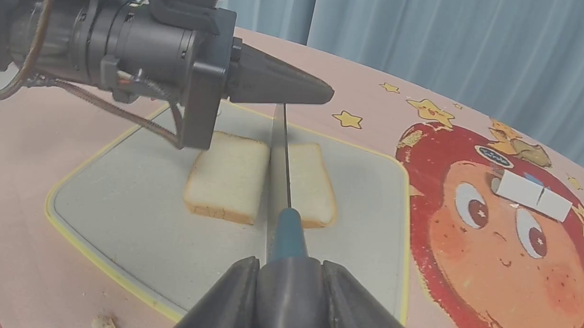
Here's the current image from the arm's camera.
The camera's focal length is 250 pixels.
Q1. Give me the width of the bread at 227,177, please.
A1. My estimate is 5.4 centimetres.

